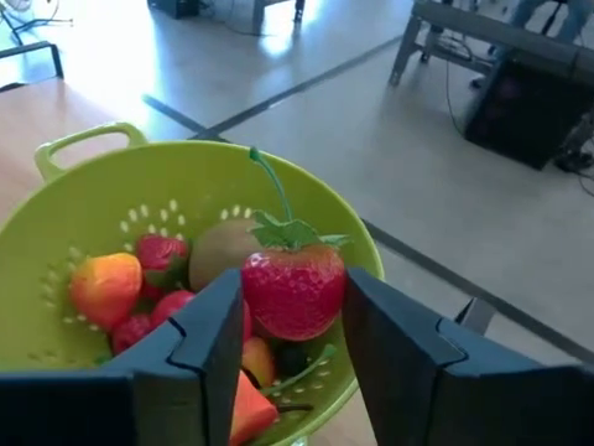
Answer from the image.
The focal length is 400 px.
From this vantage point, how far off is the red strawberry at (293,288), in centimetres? 10.1 centimetres
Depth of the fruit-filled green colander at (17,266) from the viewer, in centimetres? 14.6 centimetres
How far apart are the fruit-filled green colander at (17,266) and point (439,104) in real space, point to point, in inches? 115.5 inches
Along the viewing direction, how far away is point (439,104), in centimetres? 276.3 centimetres
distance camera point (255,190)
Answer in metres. 0.213 metres
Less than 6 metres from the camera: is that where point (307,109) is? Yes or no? Yes
